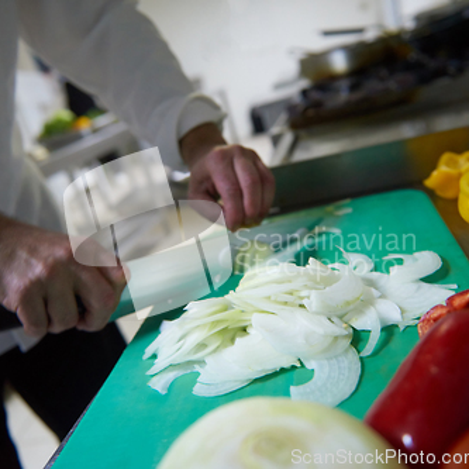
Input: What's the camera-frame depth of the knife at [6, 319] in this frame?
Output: Close to 16.9in.
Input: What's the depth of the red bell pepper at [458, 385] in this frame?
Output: Close to 9.4in.
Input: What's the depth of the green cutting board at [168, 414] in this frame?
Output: Close to 14.0in.
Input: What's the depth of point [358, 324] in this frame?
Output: Close to 14.7in.
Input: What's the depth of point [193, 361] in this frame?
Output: Close to 15.6in.
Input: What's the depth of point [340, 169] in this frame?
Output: Close to 24.3in.
